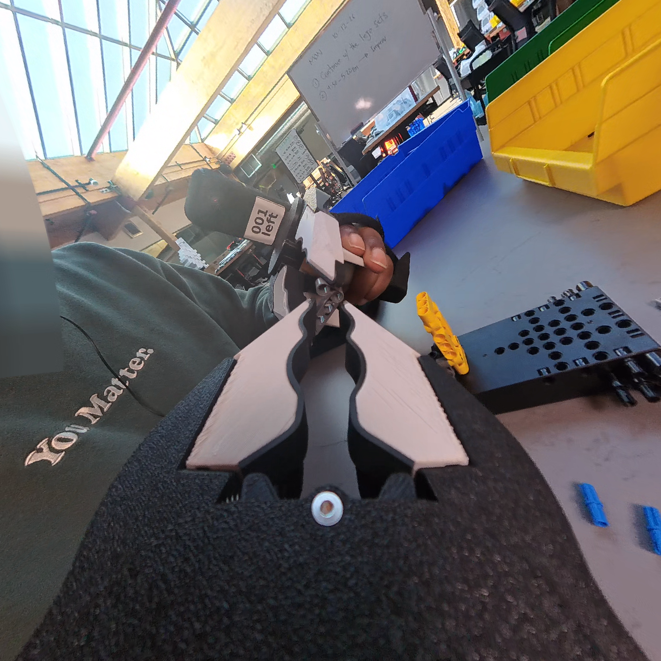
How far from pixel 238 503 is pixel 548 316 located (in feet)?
0.653

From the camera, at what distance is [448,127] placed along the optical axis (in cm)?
48.0

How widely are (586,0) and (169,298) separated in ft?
2.743

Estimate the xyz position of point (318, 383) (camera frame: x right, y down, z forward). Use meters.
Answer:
(-0.015, 0.065, 0.342)

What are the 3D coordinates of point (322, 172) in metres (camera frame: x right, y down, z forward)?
(-0.104, -2.031, 3.560)

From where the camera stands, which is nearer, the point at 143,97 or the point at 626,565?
the point at 626,565

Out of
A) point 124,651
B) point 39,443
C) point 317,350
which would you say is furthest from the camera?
point 317,350

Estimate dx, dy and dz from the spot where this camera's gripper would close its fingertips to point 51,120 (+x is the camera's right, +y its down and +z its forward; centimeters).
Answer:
(-425.2, -317.9, 406.8)

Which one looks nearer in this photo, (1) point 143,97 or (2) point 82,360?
(2) point 82,360

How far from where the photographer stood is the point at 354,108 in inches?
80.87

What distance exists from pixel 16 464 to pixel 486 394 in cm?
28.7

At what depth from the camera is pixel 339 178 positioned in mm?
3496

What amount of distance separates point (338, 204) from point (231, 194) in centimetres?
45.6

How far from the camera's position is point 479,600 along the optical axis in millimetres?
41

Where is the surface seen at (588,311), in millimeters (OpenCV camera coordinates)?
(149, -11, 160)

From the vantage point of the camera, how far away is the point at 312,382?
0.354 meters

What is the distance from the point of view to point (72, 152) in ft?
15.346

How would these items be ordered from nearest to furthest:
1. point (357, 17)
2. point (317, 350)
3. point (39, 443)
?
point (39, 443) → point (317, 350) → point (357, 17)

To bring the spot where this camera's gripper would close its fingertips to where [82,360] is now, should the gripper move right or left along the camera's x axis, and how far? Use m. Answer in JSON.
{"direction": "left", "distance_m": 0.206}

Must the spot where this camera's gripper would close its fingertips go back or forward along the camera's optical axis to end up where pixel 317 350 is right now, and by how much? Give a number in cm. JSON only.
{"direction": "forward", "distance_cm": 23.9}

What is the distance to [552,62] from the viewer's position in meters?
0.315

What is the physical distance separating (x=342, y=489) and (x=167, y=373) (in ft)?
0.639

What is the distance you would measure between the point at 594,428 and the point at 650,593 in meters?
0.064

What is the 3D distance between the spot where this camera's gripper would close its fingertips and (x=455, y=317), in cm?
16.3

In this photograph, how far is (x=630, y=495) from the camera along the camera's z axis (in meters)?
0.116

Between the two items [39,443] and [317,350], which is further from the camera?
[317,350]

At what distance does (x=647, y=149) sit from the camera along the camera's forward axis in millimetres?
198
